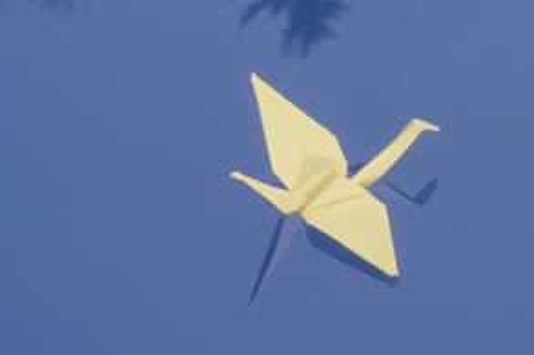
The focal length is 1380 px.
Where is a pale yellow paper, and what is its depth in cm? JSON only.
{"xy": [327, 179], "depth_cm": 74.3}
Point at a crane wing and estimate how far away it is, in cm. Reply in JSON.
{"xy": [294, 139], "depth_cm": 75.9}
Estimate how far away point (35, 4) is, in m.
0.797
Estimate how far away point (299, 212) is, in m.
0.744
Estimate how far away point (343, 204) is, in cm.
74.7
